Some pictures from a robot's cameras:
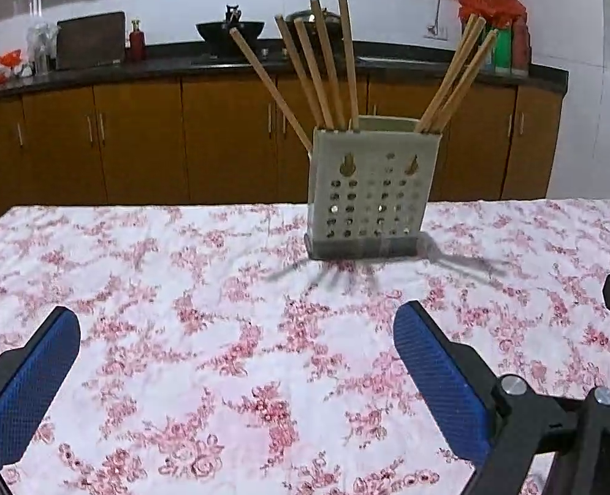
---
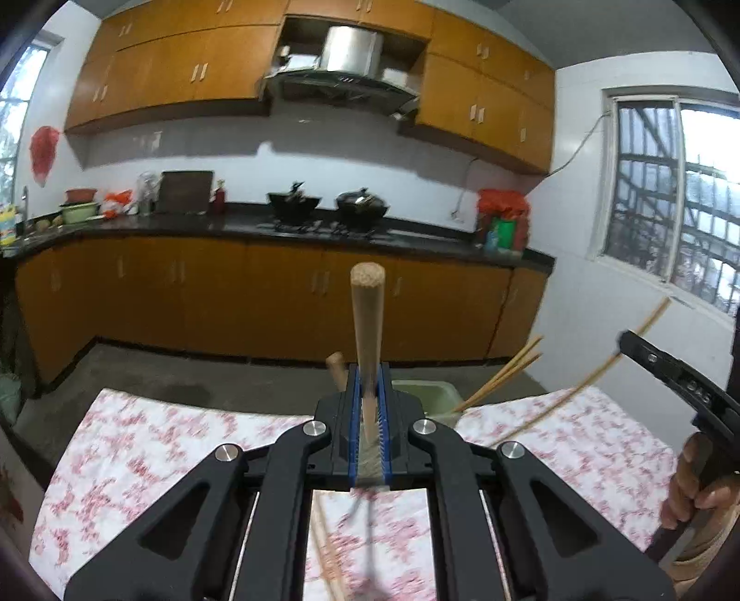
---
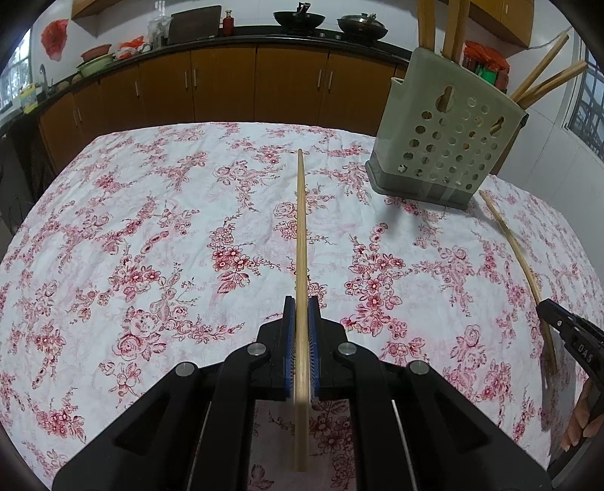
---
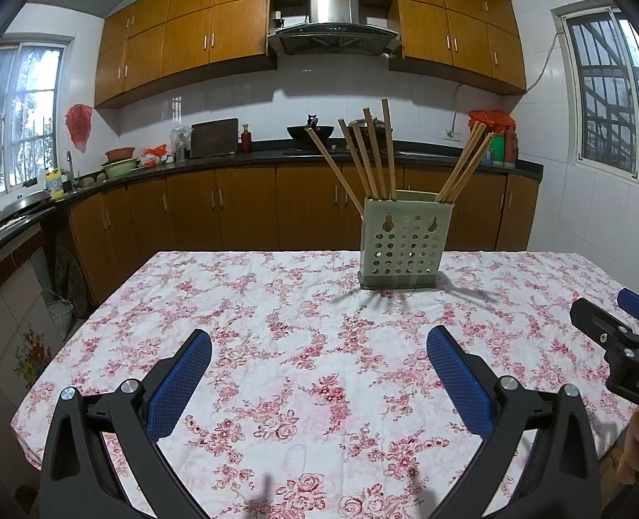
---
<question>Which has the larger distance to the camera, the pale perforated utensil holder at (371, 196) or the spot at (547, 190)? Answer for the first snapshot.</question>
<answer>spot at (547, 190)</answer>
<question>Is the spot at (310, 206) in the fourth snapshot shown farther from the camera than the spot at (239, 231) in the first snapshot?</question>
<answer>yes</answer>
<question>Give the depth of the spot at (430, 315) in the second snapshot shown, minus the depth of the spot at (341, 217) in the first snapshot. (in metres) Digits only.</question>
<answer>1.248</answer>
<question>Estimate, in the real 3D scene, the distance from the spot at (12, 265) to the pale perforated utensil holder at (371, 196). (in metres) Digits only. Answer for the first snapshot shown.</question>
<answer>0.411</answer>
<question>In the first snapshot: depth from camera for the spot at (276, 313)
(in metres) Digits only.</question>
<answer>0.333</answer>
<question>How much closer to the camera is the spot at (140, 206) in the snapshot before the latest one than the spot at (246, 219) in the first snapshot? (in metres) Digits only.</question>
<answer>0.321</answer>
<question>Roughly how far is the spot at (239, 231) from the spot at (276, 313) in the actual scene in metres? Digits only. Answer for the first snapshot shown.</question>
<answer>0.158</answer>
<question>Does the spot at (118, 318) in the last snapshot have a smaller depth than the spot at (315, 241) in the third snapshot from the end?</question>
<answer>yes</answer>
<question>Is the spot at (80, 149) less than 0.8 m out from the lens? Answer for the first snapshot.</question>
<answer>no</answer>
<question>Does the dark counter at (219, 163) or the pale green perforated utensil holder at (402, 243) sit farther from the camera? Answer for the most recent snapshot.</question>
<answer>dark counter</answer>
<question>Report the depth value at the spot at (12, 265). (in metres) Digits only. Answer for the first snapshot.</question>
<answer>0.340</answer>
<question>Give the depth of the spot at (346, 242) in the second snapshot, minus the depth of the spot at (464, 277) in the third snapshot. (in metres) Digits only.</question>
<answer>1.224</answer>
